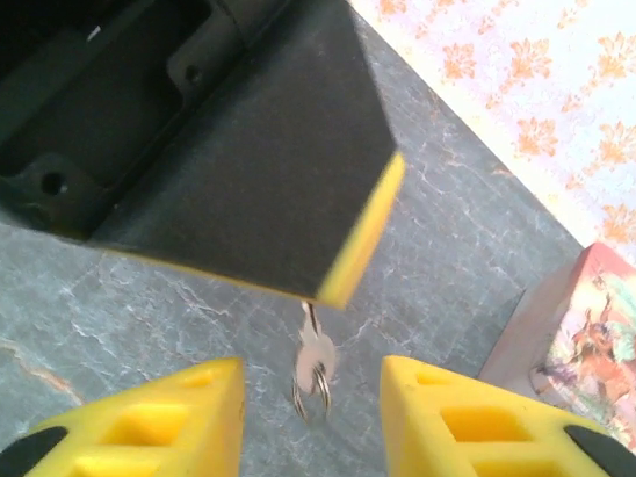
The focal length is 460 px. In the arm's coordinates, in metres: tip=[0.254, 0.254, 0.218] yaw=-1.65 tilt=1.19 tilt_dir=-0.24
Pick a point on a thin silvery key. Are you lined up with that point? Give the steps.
Thin silvery key: pixel (311, 365)
Where the gripper would land, going straight down: below the picture
Error right in the picture ≈ 0.076 m
Error up in the picture ≈ 0.086 m
Picture right, in the arm's axes = (cos(yaw), sin(yaw)) = (cos(-1.65), sin(-1.65)) = (-0.079, -0.997)
Picture up, in the arm's axes = (-sin(yaw), cos(yaw)) = (0.997, -0.079)
Move = error right × picture right + error up × picture up = 0.076 × (-0.079, -0.997) + 0.086 × (0.997, -0.079) = (0.080, -0.083) m
New position = tip + move = (0.254, 0.254) + (0.080, -0.083) = (0.334, 0.171) m
Distance to move = √(0.080² + (-0.083)²) = 0.115 m
Lined up (within 0.02 m)? 0.115 ≥ 0.02, so no
